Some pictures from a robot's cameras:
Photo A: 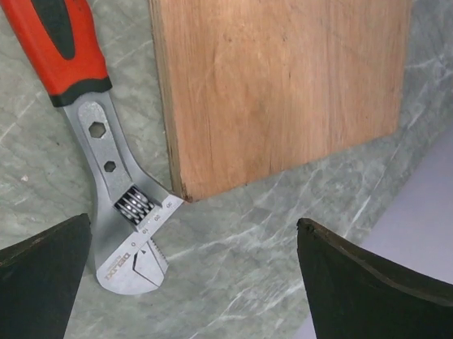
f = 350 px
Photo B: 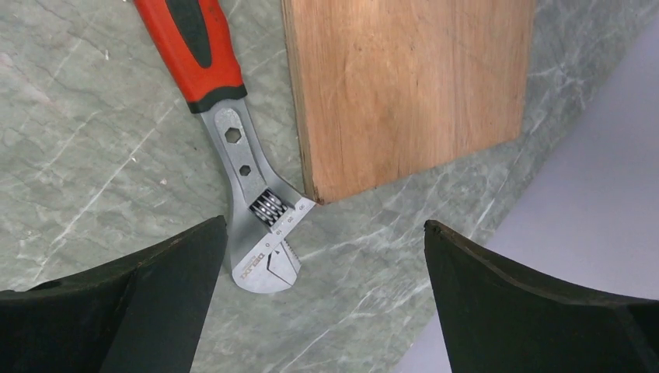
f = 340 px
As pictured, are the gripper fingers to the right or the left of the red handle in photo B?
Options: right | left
right
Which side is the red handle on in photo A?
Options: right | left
left
